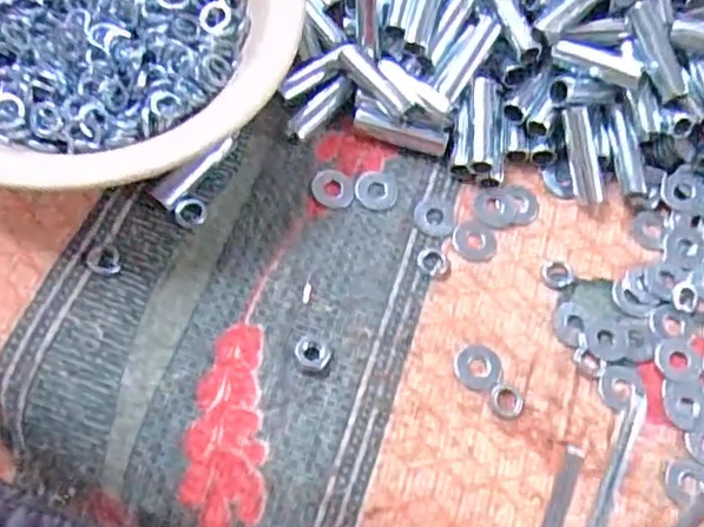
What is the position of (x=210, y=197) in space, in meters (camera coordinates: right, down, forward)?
(-0.059, -0.028, 0.290)

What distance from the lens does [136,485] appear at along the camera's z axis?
249 millimetres

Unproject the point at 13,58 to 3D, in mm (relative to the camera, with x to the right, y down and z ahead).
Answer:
(-133, -80, 271)

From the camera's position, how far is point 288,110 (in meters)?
0.305

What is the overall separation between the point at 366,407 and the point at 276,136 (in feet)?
0.405

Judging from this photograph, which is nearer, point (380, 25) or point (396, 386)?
point (396, 386)

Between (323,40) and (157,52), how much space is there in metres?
0.080

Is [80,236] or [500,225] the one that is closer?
[80,236]

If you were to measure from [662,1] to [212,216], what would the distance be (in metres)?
0.210

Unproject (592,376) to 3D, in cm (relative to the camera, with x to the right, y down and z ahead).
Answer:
(9.7, 4.5, 27.8)

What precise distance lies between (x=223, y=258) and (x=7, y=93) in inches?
4.02

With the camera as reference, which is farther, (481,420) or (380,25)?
(380,25)

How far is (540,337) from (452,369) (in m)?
0.040

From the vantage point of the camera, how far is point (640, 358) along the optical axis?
28.3 centimetres

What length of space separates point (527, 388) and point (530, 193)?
88 millimetres

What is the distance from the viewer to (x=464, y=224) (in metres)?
0.300

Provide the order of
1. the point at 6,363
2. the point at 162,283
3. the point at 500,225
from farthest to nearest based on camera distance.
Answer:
the point at 500,225, the point at 162,283, the point at 6,363

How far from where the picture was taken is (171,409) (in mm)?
250

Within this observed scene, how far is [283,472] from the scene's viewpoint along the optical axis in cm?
24.8

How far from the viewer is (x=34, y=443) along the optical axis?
0.838 ft

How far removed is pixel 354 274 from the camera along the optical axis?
0.936 feet

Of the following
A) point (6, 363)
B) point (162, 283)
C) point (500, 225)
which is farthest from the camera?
point (500, 225)

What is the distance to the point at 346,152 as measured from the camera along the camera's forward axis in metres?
0.308
